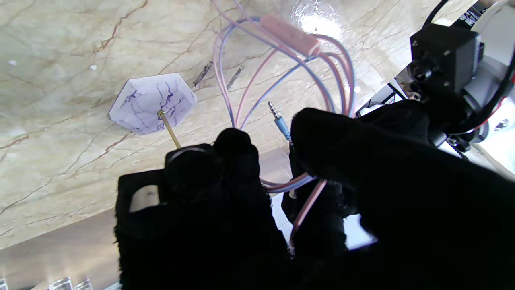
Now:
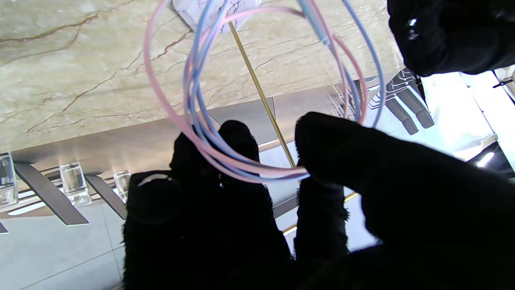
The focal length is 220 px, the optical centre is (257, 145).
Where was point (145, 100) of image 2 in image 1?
[88, 196]
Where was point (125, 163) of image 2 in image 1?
[64, 269]
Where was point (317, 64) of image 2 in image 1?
[264, 133]
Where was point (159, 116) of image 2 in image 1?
[106, 207]
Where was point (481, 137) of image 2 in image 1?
hidden
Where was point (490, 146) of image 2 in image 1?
hidden
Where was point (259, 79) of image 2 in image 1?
hidden
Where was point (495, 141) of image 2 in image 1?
hidden
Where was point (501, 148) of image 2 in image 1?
hidden
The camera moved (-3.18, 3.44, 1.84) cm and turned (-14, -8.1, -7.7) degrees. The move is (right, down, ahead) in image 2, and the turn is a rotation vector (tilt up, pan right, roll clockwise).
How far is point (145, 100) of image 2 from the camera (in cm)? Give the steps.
Match in image 1: (88, 196)
Lens distortion: small
Corrected for the turn = (88, 196) rotated by (14, 8.1, 7.7) degrees = (133, 121)
Shift in y = 121 - 100 = 21 px
Pixels from centre = 121 - 145 = -24 px
Depth = (focal length · move down - pixels from centre · move ahead) / shift = (220 · 3.44 - (-24) · 1.84) / 21 = (756.8 - (-44.16)) / 21 = 800.96 / 21 = 38.1 cm
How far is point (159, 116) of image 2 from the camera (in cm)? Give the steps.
Match in image 1: (106, 207)
Lens distortion: small
Corrected for the turn = (106, 207) rotated by (14, 8.1, 7.7) degrees = (148, 133)
Shift in y = 133 - 116 = 17 px
Pixels from centre = 133 - 145 = -12 px
Depth = (focal length · move down - pixels from centre · move ahead) / shift = (220 · 3.44 - (-12) · 1.84) / 17 = (756.8 - (-22.08)) / 17 = 778.88 / 17 = 45.8 cm
